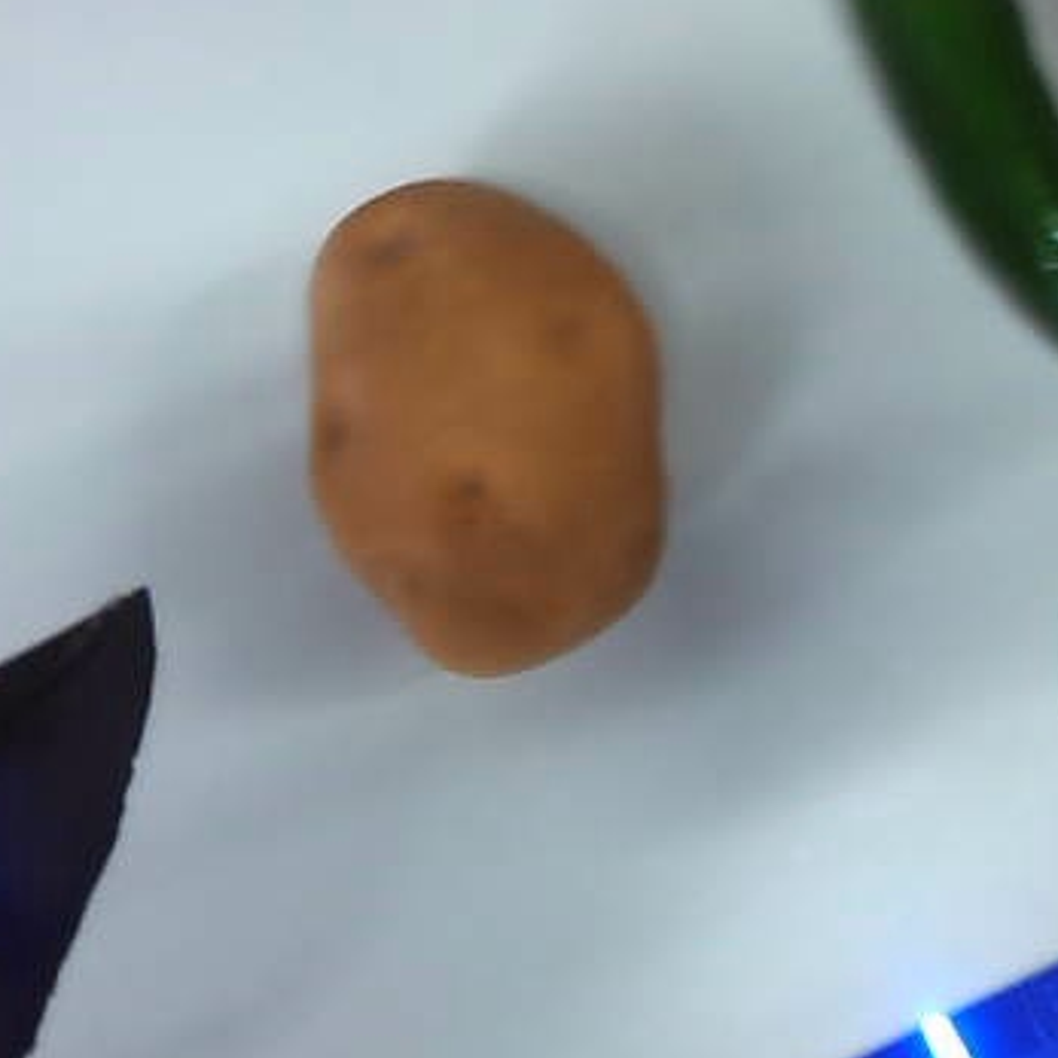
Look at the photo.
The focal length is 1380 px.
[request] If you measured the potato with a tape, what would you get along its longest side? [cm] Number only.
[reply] 8.5
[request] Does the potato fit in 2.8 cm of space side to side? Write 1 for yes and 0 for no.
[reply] 0
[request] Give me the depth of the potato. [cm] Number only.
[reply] 21.7
